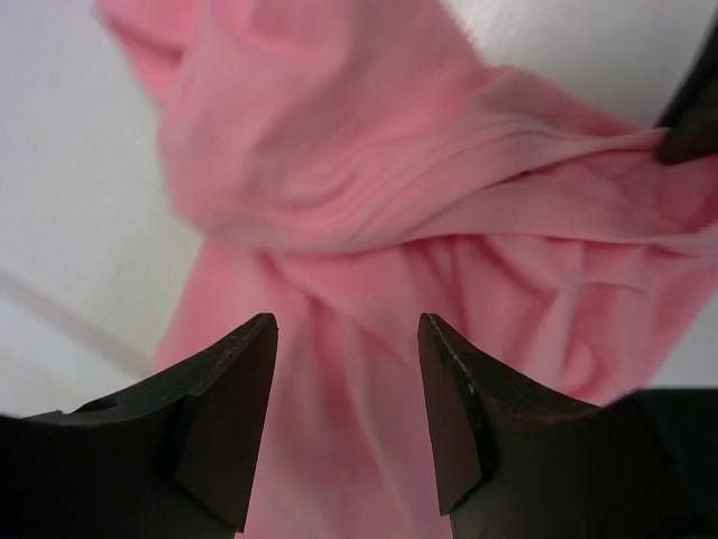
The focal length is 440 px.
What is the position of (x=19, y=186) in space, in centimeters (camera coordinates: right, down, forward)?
(-20.3, -5.2, 25.6)

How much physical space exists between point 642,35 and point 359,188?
0.144m

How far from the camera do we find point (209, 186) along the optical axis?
7.84 inches

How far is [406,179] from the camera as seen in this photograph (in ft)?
0.598

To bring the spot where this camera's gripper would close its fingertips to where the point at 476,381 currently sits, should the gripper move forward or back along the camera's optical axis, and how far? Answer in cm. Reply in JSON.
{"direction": "back", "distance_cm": 6.3}

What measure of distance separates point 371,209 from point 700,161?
13.9cm

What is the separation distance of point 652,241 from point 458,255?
0.266ft

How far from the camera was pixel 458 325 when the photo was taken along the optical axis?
0.200 metres

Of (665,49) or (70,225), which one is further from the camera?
(70,225)

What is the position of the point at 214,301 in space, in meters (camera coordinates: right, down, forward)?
(-0.073, 0.013, 0.218)

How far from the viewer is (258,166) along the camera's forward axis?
193 millimetres

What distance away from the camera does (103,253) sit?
255 millimetres

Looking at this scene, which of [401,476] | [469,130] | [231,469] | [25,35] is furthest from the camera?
[25,35]

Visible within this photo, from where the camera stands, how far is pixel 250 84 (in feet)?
0.634

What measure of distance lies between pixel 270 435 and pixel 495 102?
0.184 metres

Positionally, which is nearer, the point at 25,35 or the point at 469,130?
the point at 469,130

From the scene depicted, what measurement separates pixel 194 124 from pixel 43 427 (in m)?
0.183

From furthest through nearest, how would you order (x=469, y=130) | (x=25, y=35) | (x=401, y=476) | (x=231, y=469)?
(x=25, y=35)
(x=401, y=476)
(x=469, y=130)
(x=231, y=469)

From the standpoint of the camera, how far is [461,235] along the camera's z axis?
0.199m

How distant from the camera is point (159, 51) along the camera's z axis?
221 mm

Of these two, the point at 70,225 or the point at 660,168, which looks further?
the point at 70,225

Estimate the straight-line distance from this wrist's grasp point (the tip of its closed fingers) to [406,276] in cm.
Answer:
5.5

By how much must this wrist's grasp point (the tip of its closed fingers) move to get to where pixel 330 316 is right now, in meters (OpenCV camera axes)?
(-0.009, 0.003, 0.057)

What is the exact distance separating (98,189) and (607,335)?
0.277 meters

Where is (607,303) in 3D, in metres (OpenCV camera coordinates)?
(0.109, 0.013, 0.193)

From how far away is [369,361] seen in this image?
0.664 feet

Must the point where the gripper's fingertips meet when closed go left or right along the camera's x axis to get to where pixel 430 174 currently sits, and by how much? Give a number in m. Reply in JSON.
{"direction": "right", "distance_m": 0.034}
